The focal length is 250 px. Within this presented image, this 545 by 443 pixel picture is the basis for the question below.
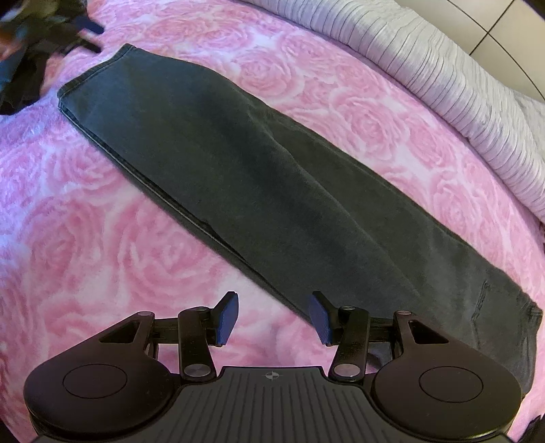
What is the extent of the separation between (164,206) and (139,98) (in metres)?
0.151

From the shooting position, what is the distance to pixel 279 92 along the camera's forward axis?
0.297 metres

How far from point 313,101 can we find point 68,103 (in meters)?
0.328

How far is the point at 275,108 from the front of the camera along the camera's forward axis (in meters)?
0.287

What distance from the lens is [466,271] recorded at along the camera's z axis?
0.853 feet

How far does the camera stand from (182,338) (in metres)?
0.074

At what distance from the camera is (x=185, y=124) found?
23.5 cm

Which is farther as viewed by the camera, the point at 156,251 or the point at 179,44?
the point at 179,44

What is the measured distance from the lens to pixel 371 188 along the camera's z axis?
0.266 metres

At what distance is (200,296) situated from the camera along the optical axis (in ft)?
0.668

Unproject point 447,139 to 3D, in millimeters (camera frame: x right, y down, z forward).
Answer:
(341, -185, 348)

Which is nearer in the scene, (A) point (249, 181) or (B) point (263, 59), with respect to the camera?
(A) point (249, 181)

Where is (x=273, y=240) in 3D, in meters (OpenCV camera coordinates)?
(0.008, 0.001, 0.220)

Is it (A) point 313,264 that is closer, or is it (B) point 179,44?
(A) point 313,264

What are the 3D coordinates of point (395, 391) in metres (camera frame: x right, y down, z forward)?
(0.031, 0.036, 0.045)

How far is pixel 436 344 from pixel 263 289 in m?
0.163

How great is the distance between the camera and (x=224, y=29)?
33.5 centimetres

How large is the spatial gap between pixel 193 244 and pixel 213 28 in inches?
16.07

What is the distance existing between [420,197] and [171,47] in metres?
0.442

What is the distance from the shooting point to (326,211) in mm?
226

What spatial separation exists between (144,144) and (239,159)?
0.100 metres
